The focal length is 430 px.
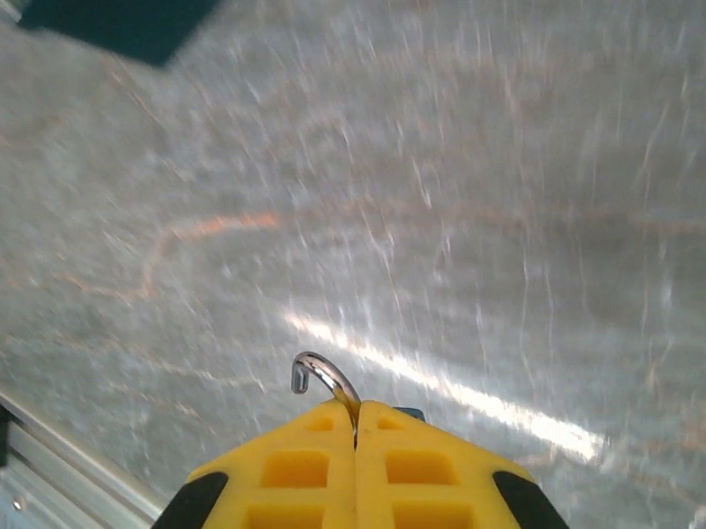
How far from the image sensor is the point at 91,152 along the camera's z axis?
10.21 inches

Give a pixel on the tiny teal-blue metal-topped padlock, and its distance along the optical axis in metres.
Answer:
(329, 374), 0.095 metres

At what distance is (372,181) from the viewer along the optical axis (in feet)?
0.604

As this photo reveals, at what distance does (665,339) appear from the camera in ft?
0.476

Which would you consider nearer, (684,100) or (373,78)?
(684,100)

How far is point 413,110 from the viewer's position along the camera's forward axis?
0.173 m

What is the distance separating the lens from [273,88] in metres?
0.200

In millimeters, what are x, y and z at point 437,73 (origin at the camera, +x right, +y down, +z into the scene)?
(31, -73, 167)

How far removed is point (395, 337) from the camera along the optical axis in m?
0.188

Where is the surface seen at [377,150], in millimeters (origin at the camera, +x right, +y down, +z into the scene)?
(9, -47, 182)

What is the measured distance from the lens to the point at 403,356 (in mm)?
187

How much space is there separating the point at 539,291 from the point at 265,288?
0.414 feet

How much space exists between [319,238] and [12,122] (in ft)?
0.819

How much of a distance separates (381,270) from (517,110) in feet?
0.269

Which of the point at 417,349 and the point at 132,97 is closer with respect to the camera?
the point at 417,349

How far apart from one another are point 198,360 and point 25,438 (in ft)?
0.674

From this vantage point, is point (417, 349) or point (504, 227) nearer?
point (504, 227)

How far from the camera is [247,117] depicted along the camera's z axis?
0.208m
